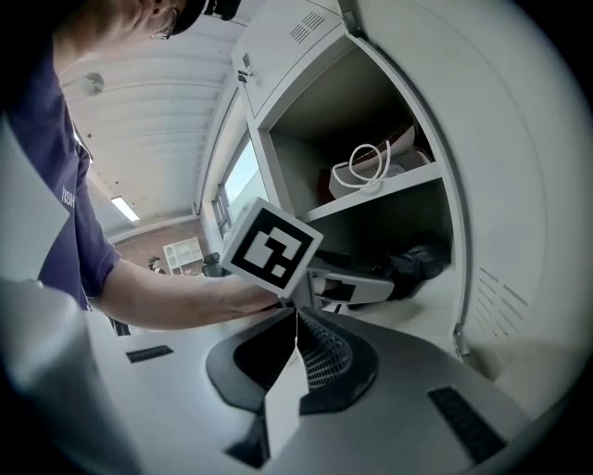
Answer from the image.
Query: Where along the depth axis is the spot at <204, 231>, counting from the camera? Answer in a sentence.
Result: Looking through the camera, the spot at <204, 231> is about 346 centimetres away.
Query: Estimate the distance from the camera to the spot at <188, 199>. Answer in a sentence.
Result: The distance between the lens and the spot at <188, 199> is 301 centimetres.
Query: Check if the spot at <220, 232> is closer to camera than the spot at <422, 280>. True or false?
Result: False
